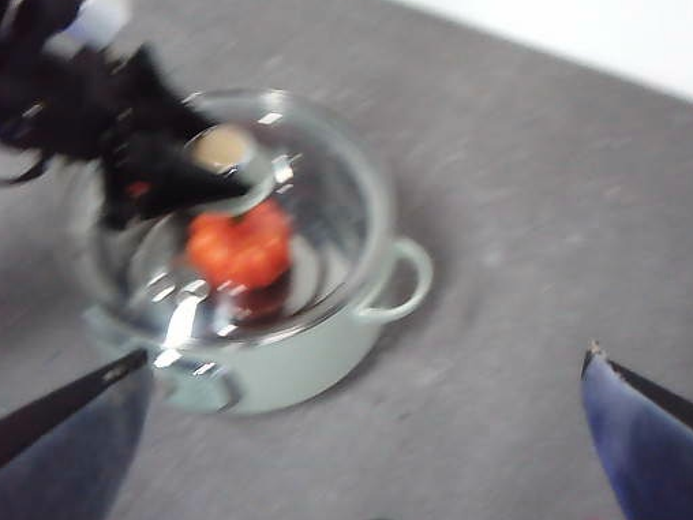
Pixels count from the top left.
Where along the depth axis is the spot at pixel (251,251), counting from the camera in cm?
47.5
Which one is less deep in the scene, the spot at pixel (288,359) or the spot at pixel (429,446)?
spot at pixel (288,359)
What's the distance to the spot at pixel (2,507) from the camera position in cm?
8.4
